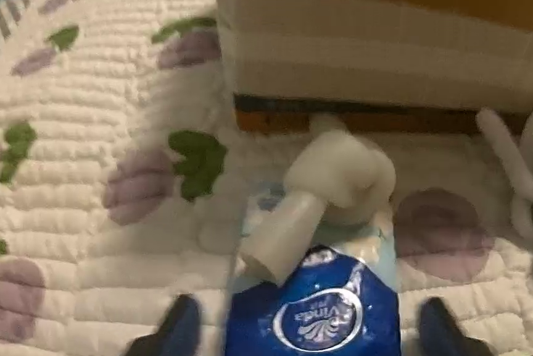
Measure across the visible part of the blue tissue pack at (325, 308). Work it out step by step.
Physical size ≈ 5.1 cm
Opposite edges: (227, 315), (398, 304)
Apparent size = √((398 - 227)² + (315 - 304)²) = 171 px
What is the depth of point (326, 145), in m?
0.117
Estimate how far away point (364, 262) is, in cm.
11.8
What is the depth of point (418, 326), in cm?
11.2
